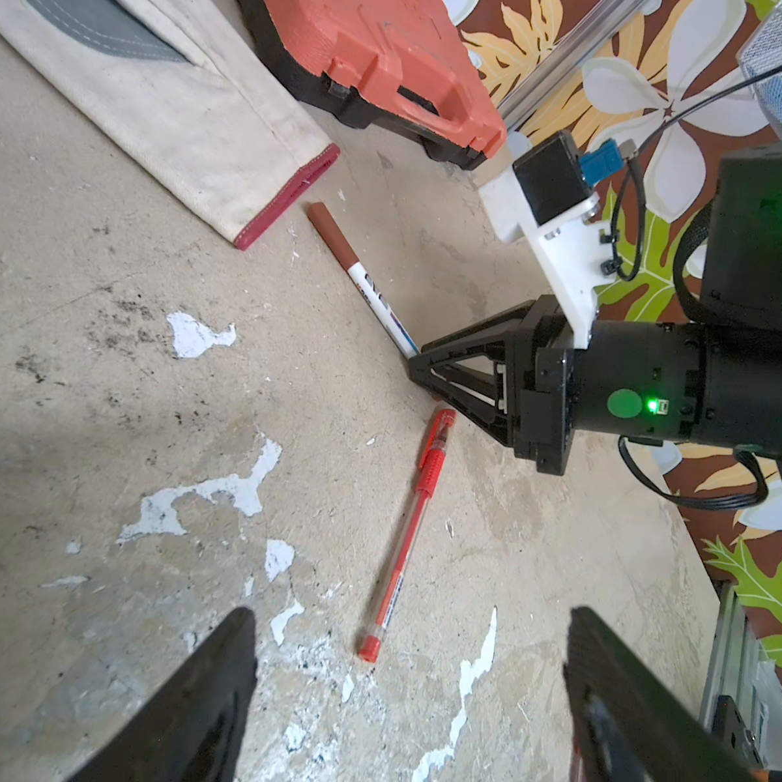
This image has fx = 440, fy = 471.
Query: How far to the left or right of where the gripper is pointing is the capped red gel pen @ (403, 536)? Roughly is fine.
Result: left by 5 millimeters
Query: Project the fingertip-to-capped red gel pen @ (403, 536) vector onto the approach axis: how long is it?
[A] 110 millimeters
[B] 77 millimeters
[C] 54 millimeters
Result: [A]
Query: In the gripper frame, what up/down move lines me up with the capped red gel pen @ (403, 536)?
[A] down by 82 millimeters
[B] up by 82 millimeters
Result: [A]
